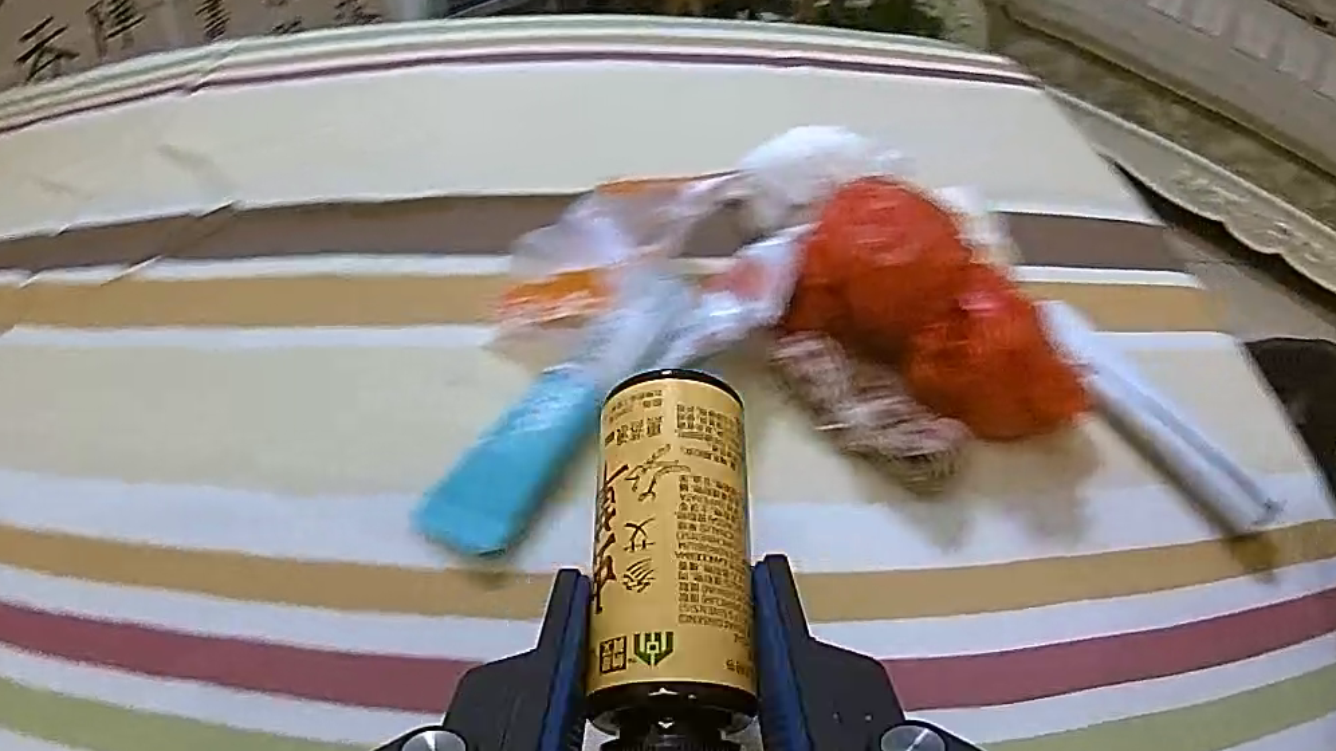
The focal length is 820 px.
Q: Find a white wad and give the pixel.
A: (x=808, y=161)
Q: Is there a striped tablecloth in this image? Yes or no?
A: Yes.
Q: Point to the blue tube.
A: (x=513, y=463)
